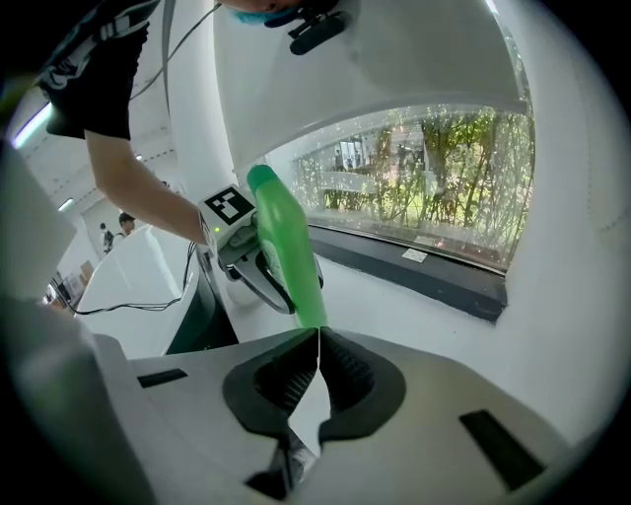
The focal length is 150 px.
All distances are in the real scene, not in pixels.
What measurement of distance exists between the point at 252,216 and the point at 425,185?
0.296m

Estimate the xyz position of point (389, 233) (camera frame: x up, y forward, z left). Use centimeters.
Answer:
(4.1, 30.3, -15.8)

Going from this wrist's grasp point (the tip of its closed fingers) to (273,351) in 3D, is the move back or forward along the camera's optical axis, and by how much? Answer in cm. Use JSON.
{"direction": "back", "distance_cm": 3.7}

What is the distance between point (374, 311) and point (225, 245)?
8.67 inches

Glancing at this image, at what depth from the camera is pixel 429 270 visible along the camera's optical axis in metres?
0.185

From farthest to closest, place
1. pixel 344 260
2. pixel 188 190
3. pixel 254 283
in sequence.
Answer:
1. pixel 188 190
2. pixel 344 260
3. pixel 254 283

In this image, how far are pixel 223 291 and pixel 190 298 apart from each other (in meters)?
0.130

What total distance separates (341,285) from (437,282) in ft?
0.483

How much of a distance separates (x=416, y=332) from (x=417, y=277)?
3.05 inches

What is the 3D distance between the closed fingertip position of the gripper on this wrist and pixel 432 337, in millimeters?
162

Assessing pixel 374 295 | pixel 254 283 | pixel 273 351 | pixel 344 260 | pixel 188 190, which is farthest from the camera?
pixel 188 190

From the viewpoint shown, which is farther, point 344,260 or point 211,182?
point 211,182

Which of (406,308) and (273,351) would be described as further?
(406,308)

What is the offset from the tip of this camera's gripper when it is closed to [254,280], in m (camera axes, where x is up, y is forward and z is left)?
(0.020, 0.057, 0.065)

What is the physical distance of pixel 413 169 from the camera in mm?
224

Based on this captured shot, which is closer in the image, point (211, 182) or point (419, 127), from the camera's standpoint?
point (419, 127)

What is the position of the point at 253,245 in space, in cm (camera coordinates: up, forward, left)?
(0.9, 18.3, 8.1)

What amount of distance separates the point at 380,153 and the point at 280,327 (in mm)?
357

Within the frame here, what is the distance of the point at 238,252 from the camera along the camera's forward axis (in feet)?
0.572

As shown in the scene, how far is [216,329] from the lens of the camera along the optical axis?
0.213 metres

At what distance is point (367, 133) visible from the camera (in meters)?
0.238

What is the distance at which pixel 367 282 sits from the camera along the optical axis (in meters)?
0.240

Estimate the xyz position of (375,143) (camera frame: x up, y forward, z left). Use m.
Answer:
(0.210, 0.241, -0.113)

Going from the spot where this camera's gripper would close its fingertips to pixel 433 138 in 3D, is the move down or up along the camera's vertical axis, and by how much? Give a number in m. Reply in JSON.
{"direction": "up", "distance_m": 0.241}

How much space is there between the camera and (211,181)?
0.512 meters

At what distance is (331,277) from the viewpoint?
0.889 feet

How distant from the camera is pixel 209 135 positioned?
43.9cm
